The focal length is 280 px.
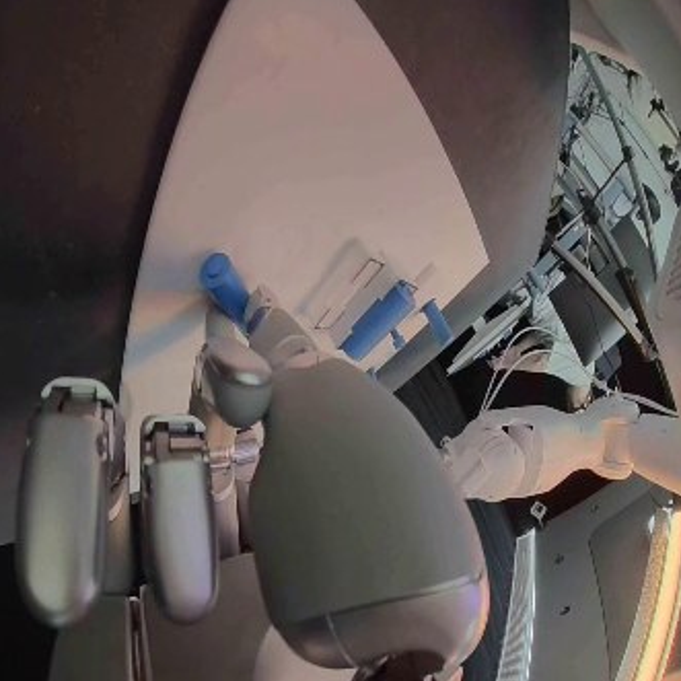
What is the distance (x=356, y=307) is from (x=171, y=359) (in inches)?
4.79

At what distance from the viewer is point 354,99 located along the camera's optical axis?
0.310ft

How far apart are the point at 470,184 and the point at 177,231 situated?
7.69 inches

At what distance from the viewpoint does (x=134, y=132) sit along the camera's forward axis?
0.193 feet

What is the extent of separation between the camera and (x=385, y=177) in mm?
136

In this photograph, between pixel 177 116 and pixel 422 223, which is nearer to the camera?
pixel 177 116

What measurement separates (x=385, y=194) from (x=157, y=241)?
114 millimetres

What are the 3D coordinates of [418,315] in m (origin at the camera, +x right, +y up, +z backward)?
(0.094, 0.025, -0.331)

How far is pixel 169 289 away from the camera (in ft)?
0.336

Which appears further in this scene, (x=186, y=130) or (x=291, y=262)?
(x=291, y=262)

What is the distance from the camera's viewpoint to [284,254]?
0.134m

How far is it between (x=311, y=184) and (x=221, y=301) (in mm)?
56

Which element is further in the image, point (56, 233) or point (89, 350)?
point (89, 350)

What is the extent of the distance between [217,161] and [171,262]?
0.038 metres

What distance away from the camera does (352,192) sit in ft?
0.429

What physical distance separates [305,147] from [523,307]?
1727 millimetres

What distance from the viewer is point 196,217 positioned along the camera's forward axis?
0.294ft

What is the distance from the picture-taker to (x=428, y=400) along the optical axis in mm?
2280

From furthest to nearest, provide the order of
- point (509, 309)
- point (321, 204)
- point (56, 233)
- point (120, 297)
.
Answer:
point (509, 309) > point (321, 204) > point (120, 297) > point (56, 233)

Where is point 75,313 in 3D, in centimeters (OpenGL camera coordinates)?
(-10.7, 1.3, -7.9)

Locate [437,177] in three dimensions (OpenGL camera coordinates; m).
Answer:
(0.061, 0.080, -0.160)

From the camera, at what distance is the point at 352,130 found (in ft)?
0.344

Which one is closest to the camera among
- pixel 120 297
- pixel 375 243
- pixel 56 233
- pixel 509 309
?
pixel 56 233
